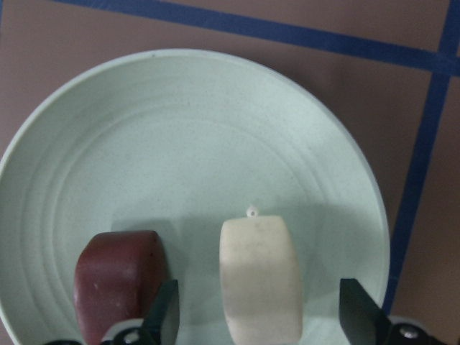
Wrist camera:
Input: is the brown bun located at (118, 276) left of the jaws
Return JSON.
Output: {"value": true}
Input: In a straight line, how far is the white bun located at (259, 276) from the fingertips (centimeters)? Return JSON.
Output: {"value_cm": 1.6}
